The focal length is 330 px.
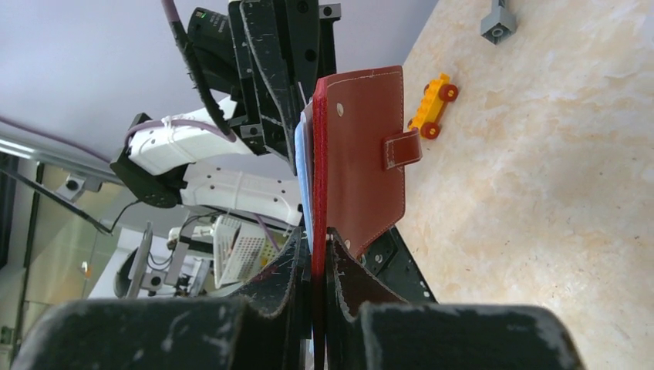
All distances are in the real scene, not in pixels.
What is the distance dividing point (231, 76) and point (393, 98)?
0.634ft

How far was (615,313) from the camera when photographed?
257 mm

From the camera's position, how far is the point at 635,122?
285 mm

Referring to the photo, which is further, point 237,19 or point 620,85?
point 620,85

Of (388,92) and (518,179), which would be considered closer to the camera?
(388,92)

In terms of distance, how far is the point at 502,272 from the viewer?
356mm

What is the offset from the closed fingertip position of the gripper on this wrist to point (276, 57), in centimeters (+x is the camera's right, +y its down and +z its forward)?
(-2.9, -10.4, 6.5)

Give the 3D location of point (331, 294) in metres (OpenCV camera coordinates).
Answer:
(0.001, 0.024, 0.076)

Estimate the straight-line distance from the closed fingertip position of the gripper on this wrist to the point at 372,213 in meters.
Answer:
0.045

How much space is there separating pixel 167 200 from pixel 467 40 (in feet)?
1.787

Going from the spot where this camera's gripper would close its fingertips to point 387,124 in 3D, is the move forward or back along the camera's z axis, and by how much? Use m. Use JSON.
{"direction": "forward", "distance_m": 0.036}

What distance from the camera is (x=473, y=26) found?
539mm

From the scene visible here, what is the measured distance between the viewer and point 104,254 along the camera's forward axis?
394.6 centimetres

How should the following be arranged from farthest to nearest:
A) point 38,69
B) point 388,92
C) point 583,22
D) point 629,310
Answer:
point 38,69, point 583,22, point 629,310, point 388,92

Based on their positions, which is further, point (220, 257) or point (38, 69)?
point (220, 257)

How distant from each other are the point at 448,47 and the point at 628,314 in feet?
1.584

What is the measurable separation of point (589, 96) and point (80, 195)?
0.977 metres

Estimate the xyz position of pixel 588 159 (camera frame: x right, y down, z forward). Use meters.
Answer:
(0.247, -0.027, 0.311)

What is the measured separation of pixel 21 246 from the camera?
383.1 centimetres

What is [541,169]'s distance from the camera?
35.2 cm

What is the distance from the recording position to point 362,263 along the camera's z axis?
1.926 feet

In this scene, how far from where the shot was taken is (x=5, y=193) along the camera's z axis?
11.223ft

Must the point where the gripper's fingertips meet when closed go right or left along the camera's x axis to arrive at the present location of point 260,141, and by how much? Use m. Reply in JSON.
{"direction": "left", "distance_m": 0.077}

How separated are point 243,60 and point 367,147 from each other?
126 millimetres

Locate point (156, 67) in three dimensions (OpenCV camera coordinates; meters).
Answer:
(-0.362, -0.255, 0.704)

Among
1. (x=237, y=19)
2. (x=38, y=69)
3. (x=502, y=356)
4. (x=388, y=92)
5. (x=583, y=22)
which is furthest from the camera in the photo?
(x=38, y=69)

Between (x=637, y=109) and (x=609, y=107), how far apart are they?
2.3 cm
